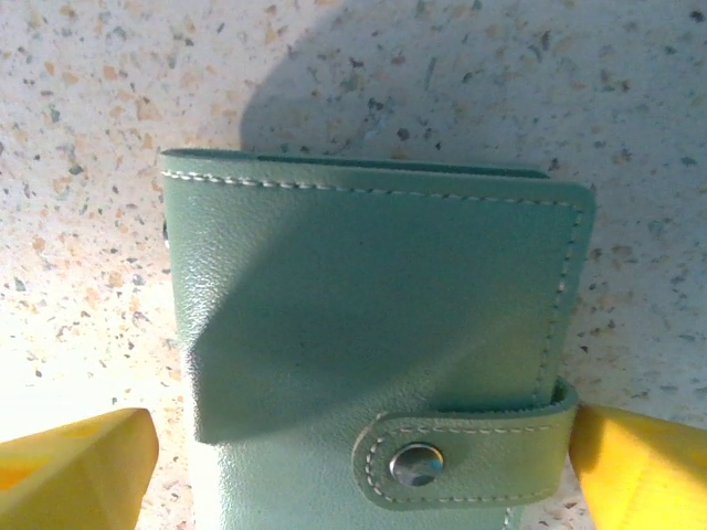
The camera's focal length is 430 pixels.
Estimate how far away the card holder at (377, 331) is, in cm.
7.9
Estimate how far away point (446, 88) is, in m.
0.081
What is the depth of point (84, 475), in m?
0.071
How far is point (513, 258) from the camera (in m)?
0.073
